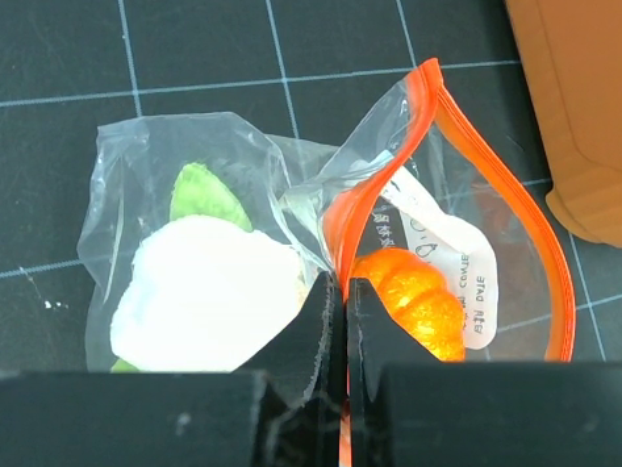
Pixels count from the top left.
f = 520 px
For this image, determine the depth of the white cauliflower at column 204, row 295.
The white cauliflower at column 204, row 295 sits about 29.2 cm away.
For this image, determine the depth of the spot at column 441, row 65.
The spot at column 441, row 65 sits about 41.4 cm away.
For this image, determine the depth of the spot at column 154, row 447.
The spot at column 154, row 447 sits about 3.2 cm away.
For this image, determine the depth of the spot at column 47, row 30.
The spot at column 47, row 30 sits about 35.3 cm away.
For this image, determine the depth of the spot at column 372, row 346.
The spot at column 372, row 346 sits about 9.3 cm away.
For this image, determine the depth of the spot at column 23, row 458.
The spot at column 23, row 458 sits about 3.3 cm away.
